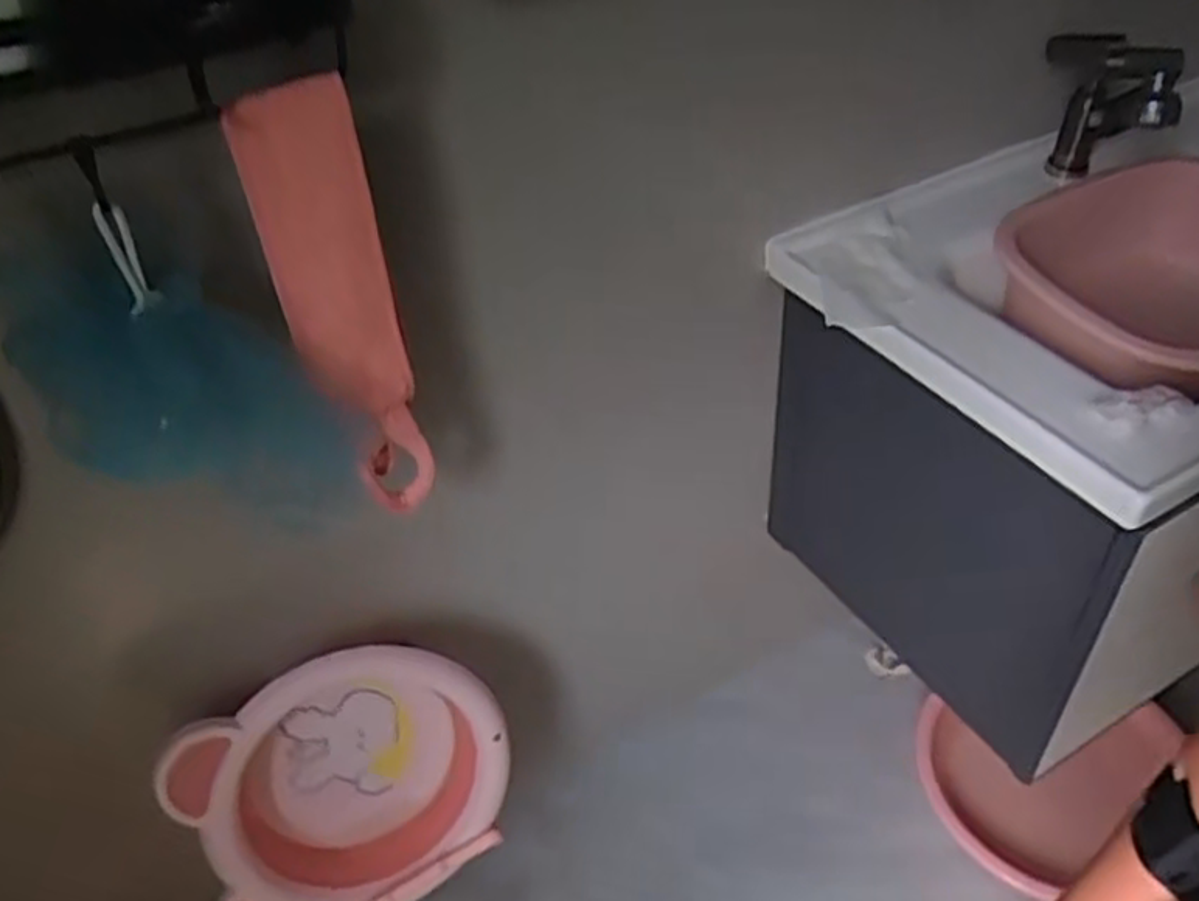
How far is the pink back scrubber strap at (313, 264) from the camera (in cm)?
71.8
